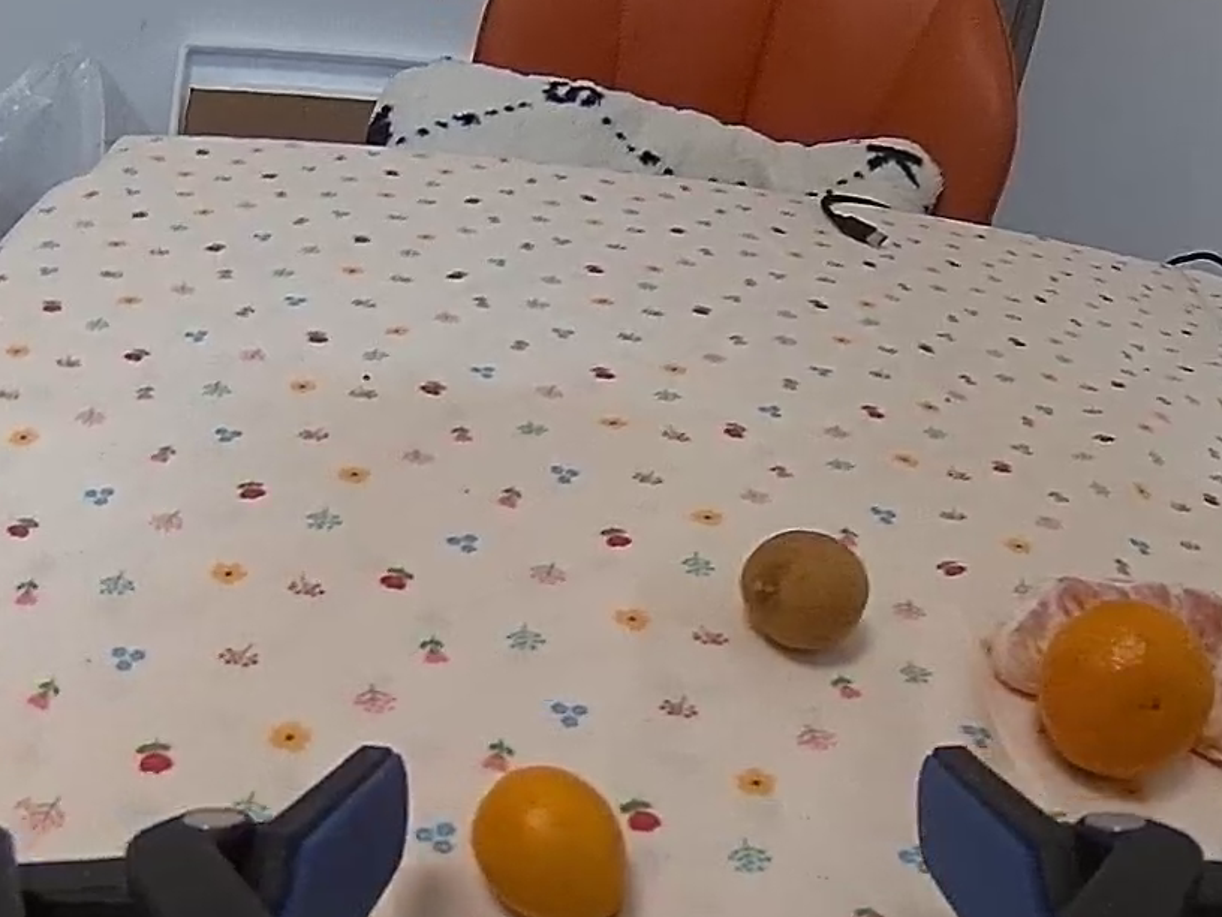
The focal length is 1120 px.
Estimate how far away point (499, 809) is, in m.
0.173
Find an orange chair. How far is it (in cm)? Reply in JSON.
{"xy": [755, 29], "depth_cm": 96.7}
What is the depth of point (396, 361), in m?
0.327
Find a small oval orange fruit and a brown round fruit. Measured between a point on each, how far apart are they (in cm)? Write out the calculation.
Small oval orange fruit: at (550, 845), depth ≈ 16.9 cm
Brown round fruit: at (804, 591), depth ≈ 24.1 cm
Gap across the image ≈ 5.9 cm
Depth gap = 24.1 - 16.9 = 7.2 cm
Total distance = sqrt(gap across the image^2 + depth gap^2) = sqrt(5.9^2 + 7.2^2) = 9.3 cm
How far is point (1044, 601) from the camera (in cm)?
26.0
